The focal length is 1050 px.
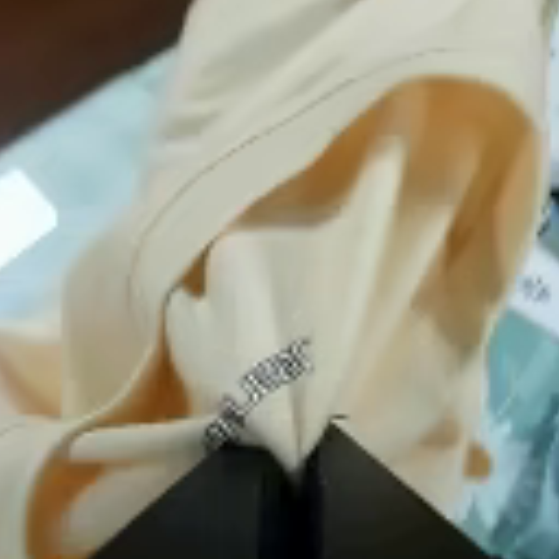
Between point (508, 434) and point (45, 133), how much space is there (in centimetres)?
49.3

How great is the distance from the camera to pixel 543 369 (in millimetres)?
918

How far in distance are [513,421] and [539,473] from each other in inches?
2.02

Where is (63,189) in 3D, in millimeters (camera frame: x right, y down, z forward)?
(-189, -78, 926)

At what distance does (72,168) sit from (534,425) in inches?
18.24

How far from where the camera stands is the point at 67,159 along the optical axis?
95.3 centimetres

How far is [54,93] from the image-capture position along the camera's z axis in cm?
204.1

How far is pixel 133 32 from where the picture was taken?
2219 mm

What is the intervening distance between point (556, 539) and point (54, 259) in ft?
1.49

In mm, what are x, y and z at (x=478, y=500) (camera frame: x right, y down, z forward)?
(155, 172, 813)

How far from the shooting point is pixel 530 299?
3.177ft

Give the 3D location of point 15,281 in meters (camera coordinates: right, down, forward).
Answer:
(-0.212, 0.002, 0.847)

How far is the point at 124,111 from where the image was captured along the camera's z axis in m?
1.01

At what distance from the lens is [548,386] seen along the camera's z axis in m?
0.91

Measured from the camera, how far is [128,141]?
988 mm

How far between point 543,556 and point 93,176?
1.641 feet

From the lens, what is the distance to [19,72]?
205.6 cm
